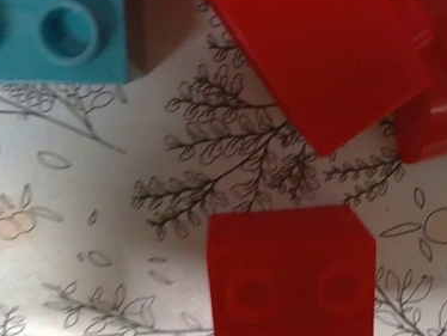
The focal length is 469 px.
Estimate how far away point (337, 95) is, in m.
0.065
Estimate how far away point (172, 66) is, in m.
0.092
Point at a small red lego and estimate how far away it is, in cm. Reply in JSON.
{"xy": [289, 294], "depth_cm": 8.6}
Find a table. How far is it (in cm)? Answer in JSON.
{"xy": [105, 205], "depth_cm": 10.0}
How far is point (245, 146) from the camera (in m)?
0.098
